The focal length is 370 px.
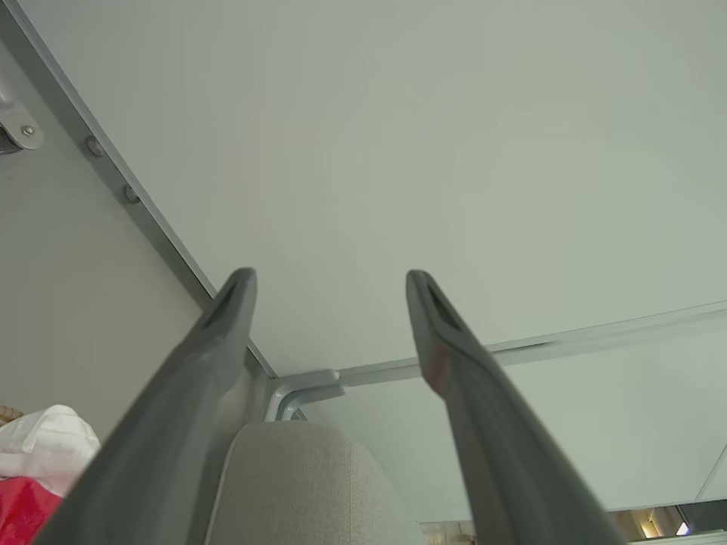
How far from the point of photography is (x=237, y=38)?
467 millimetres

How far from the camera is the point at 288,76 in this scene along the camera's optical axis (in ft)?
1.64

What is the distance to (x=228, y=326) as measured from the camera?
8.2 centimetres

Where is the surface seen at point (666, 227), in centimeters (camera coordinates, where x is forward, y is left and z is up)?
(66.8, -51.7, 7.8)

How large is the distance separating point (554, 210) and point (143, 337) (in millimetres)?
757

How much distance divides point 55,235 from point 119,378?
0.822 ft

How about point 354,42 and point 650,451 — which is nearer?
point 354,42

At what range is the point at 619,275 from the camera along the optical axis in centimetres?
74.5

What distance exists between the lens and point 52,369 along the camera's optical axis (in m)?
0.46

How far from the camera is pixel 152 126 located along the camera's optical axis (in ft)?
1.76

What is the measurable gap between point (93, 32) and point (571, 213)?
0.79 m

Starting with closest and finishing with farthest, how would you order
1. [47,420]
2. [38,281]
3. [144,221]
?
[47,420]
[38,281]
[144,221]

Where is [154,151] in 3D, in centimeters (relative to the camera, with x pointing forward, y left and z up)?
(56.3, 34.4, 20.1)

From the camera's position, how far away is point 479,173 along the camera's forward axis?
60.5 cm

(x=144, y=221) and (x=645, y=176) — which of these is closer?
(x=645, y=176)

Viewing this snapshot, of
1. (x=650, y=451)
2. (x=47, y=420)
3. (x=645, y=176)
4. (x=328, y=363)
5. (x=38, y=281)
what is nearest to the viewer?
(x=47, y=420)

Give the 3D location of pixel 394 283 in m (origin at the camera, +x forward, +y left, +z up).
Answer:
(0.754, -0.061, -0.021)

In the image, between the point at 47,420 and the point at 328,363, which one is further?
the point at 328,363

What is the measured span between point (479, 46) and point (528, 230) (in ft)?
1.06

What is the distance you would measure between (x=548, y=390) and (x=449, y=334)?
1046mm

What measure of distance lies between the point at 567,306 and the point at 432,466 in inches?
29.48

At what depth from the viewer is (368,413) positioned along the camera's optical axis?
1.06 m

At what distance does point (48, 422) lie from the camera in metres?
0.30
